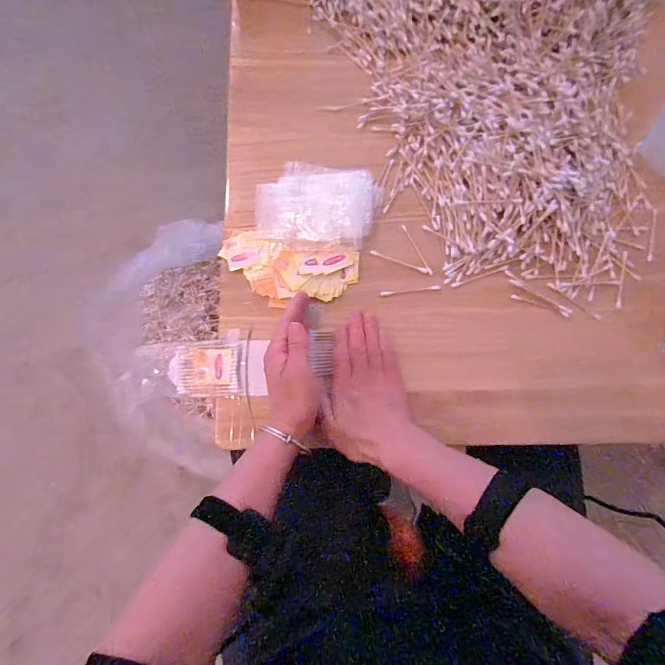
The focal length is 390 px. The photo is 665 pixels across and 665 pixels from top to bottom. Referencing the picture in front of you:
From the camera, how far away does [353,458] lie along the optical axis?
0.371 metres

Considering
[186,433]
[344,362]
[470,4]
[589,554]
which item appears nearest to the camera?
[589,554]

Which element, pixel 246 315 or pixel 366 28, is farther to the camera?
pixel 366 28

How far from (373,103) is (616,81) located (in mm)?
301

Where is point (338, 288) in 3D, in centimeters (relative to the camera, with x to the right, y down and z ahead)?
(0.7, -5.2, 45.9)

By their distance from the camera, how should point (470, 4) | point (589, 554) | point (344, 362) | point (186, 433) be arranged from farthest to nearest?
1. point (186, 433)
2. point (470, 4)
3. point (344, 362)
4. point (589, 554)

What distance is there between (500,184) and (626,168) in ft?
0.543

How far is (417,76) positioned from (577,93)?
0.193 meters

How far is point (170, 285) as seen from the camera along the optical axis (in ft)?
2.955

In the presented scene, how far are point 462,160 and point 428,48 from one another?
0.554ft

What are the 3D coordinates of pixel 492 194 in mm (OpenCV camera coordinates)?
(187, -162, 461)

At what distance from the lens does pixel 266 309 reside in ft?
1.513

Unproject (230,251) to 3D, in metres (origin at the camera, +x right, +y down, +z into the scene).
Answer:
(-0.121, -0.096, 0.467)

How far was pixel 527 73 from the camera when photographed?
47.8 centimetres

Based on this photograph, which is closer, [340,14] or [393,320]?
[393,320]

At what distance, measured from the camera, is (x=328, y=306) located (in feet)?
1.505

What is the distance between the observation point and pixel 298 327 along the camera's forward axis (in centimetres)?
39.3

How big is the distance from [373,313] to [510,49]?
0.376m

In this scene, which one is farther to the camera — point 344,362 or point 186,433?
point 186,433

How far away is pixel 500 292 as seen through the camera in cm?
46.2

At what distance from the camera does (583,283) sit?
1.498 feet

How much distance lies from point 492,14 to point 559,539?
1.902 feet

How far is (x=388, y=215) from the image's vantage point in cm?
48.0
